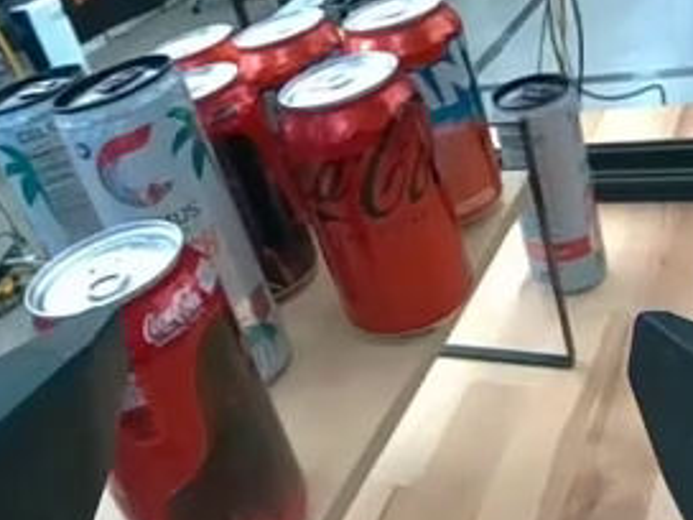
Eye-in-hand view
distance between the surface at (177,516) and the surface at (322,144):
16.1 cm.
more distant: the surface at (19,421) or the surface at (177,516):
The surface at (177,516).
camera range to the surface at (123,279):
25.5 cm.
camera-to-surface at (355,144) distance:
34.8 cm.
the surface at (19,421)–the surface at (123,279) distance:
18.4 cm.
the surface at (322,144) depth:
35.2 cm.
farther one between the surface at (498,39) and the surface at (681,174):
The surface at (498,39).
